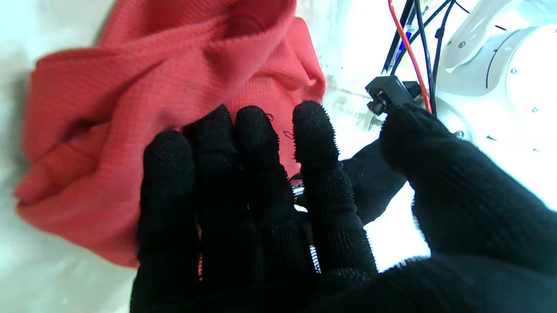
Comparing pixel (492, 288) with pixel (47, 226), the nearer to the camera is pixel (492, 288).
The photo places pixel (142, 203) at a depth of 9 cm.
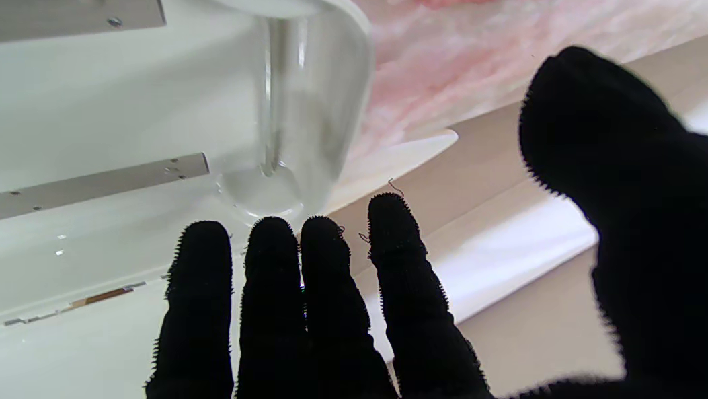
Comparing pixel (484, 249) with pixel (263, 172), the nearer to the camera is pixel (263, 172).
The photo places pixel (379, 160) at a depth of 35 cm.
